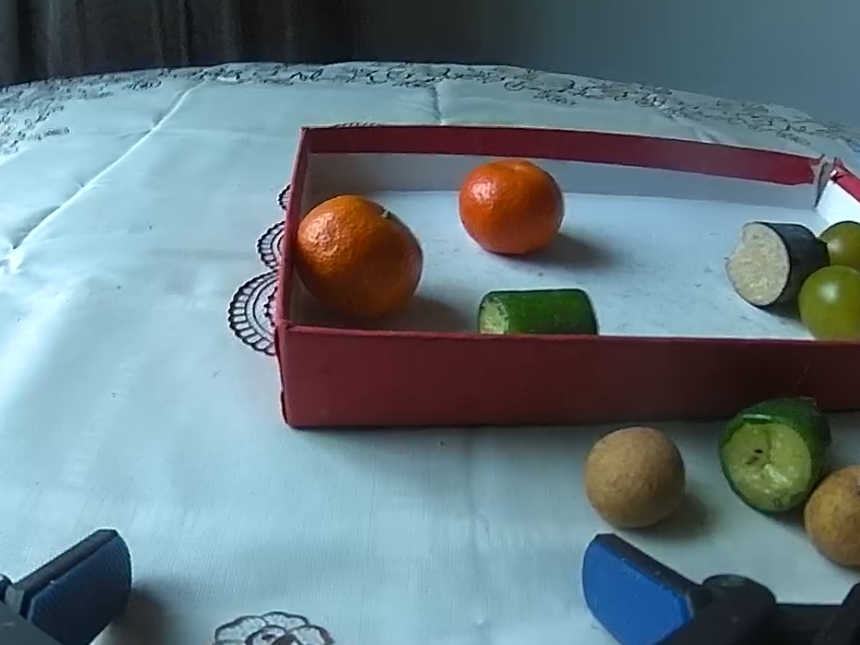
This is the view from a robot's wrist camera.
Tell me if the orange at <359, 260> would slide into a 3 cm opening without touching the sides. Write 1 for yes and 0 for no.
0
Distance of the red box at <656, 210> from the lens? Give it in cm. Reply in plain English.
I'd say 33.1 cm.
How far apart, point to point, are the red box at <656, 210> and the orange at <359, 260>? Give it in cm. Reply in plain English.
Best guess: 19.7 cm.
